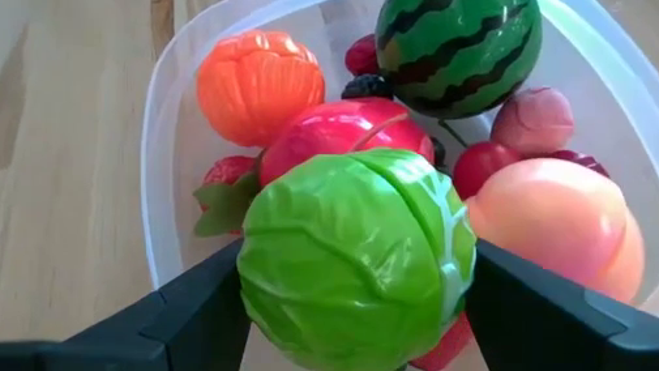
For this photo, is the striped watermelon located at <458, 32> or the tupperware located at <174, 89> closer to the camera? The striped watermelon.
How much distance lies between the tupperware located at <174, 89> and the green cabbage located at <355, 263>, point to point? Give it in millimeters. About 178 millimeters.
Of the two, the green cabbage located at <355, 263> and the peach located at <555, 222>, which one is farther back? The peach.
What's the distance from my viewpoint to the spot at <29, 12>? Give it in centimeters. About 28 centimeters.
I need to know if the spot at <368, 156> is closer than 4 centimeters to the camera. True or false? False.
